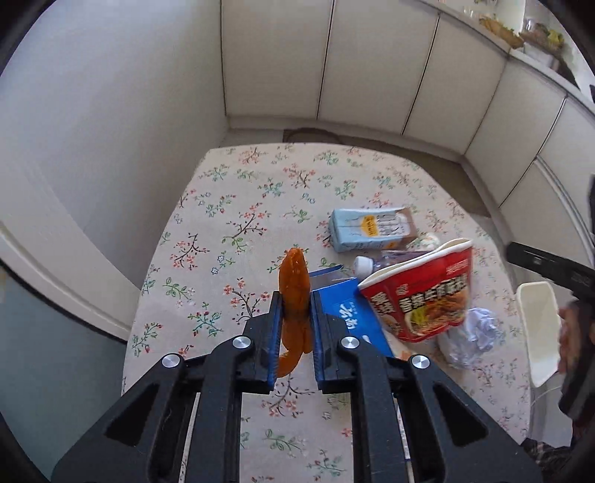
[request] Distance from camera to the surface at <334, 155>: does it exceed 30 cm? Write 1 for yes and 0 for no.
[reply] 1
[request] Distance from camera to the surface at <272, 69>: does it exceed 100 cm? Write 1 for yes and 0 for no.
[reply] 0
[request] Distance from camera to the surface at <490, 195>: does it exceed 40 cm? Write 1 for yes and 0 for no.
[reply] 1
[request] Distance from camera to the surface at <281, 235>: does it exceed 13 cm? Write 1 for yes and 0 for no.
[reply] 1
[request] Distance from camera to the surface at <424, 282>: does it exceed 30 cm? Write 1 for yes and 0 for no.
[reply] 0
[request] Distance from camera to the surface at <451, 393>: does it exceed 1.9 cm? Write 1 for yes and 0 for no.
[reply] 1
